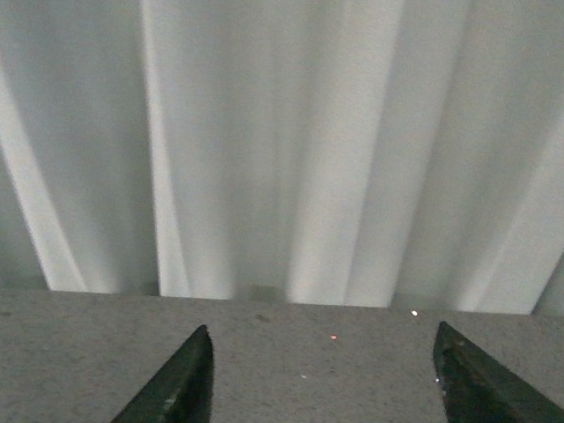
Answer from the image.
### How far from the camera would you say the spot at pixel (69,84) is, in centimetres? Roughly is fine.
40

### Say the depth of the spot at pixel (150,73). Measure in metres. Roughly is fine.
0.36

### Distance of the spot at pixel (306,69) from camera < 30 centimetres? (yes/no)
no

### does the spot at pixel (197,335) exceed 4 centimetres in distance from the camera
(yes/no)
yes

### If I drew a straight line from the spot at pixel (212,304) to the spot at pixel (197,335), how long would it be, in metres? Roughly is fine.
0.44

